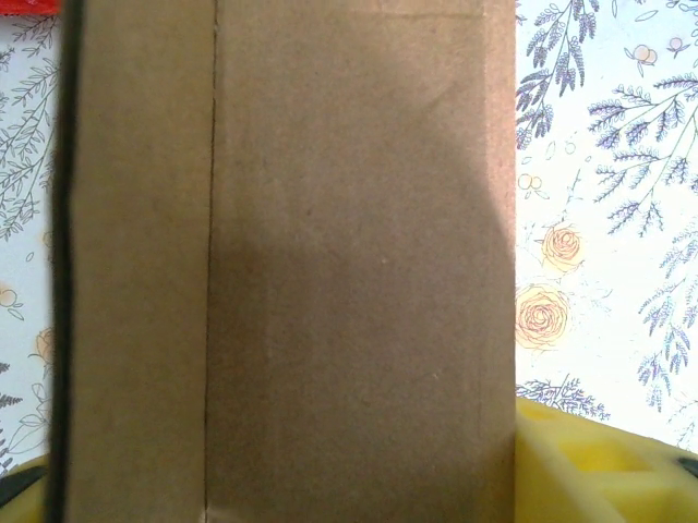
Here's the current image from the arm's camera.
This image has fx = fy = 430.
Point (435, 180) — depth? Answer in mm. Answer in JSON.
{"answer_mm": 63}
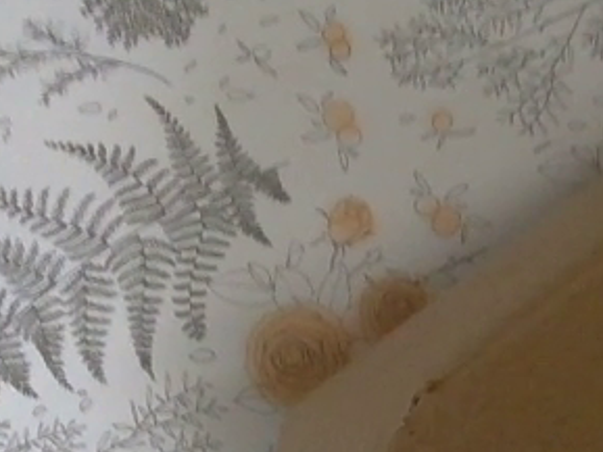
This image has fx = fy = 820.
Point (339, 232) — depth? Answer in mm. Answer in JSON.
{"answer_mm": 323}
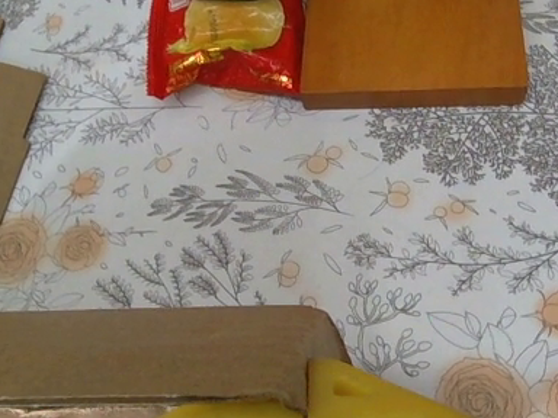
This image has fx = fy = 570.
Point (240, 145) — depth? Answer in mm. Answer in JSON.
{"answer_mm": 324}
